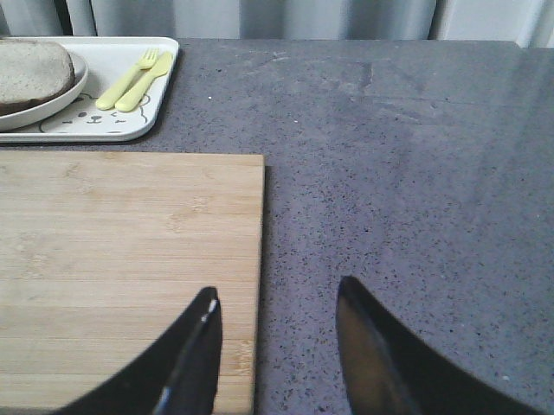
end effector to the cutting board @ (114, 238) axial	0.197 meters
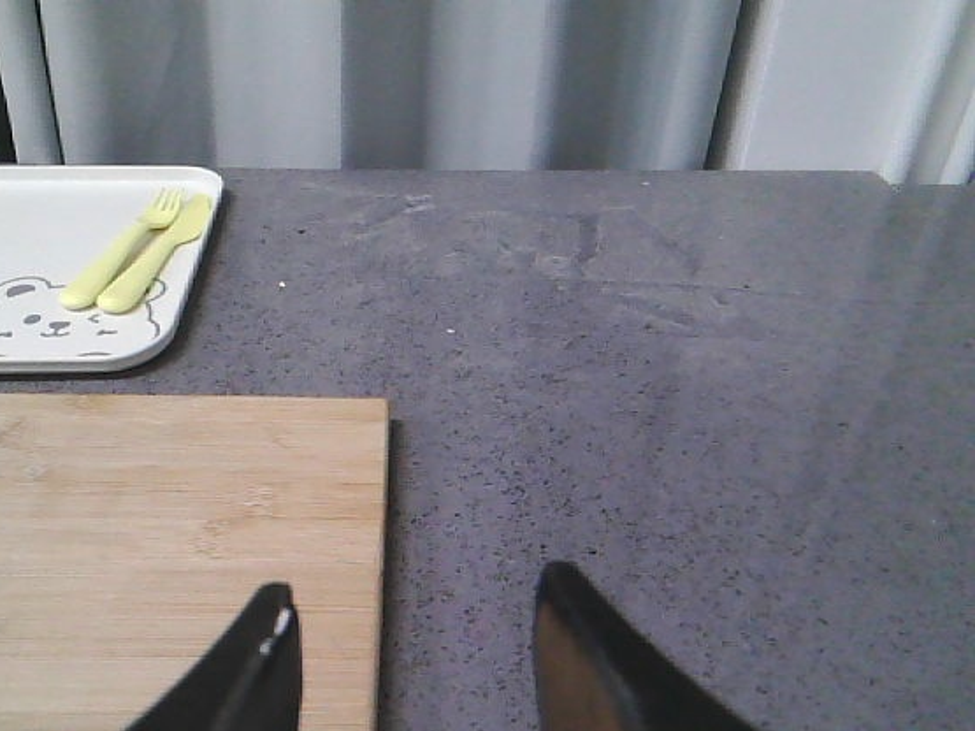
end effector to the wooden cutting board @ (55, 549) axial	0.202 meters
